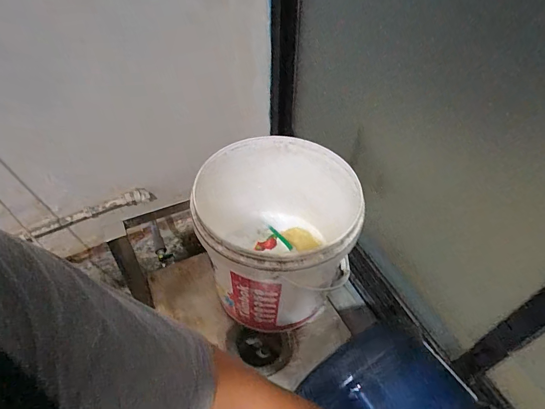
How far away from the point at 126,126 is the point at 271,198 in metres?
0.399

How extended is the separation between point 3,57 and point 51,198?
0.393 metres

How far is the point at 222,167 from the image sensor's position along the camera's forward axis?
29.93 inches

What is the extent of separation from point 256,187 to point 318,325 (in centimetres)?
34.6

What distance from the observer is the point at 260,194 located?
82.9 centimetres

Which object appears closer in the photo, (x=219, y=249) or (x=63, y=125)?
(x=219, y=249)

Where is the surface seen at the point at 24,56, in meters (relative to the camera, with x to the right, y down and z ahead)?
(-0.485, -0.289, 0.694)

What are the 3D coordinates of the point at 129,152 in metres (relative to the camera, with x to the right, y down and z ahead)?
(-0.380, -0.139, 0.945)

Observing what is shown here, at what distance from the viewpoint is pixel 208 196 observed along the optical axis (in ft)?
2.655

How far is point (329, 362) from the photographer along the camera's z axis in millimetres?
512

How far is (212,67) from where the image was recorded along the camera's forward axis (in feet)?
2.789

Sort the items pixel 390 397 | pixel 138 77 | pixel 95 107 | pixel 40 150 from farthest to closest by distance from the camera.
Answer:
pixel 40 150 > pixel 95 107 > pixel 138 77 > pixel 390 397

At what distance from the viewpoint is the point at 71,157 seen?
0.927m

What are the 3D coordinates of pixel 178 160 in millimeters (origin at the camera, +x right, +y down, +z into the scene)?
(-291, -137, 1099)

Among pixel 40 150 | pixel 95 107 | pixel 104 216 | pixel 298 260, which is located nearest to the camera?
pixel 298 260

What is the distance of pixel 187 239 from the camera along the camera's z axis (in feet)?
4.379

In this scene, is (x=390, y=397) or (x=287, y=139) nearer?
(x=390, y=397)

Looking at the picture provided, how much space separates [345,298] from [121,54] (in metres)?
0.701

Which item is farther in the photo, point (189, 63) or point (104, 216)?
point (104, 216)

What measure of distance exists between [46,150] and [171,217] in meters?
0.468

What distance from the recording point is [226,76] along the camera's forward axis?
38.11 inches

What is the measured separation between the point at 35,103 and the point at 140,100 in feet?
0.795

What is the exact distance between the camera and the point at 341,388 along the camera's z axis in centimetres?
47.5
